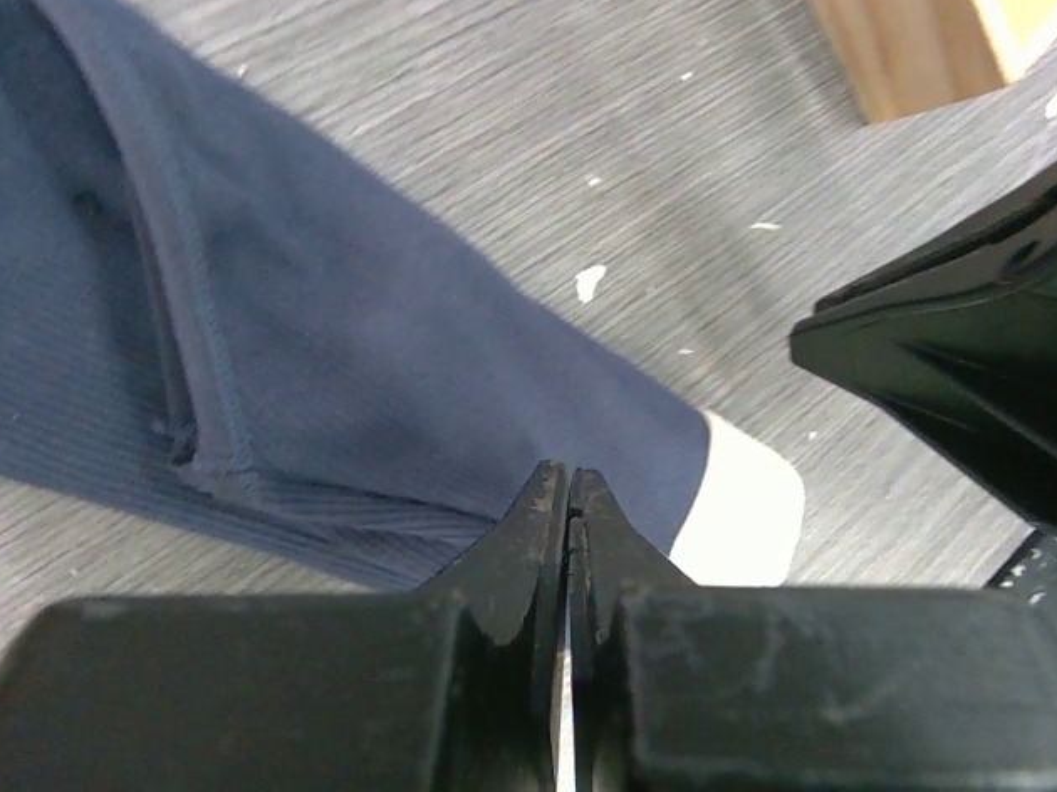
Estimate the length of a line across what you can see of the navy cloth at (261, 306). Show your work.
True size ≈ 8.8 cm
Edges: (196, 529), (313, 133)
Size in pixels = sqrt((313 - 196)^2 + (529 - 133)^2) = 413 px
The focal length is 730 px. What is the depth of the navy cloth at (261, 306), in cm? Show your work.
Distance = focal length * true size / size in pixels = 730 * 8.8 / 413 = 15.6 cm
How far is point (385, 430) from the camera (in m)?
0.157
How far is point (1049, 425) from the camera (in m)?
0.144
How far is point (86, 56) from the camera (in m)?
0.135
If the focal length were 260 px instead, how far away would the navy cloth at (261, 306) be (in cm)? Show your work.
Distance = focal length * true size / size in pixels = 260 * 8.8 / 413 = 5.5 cm
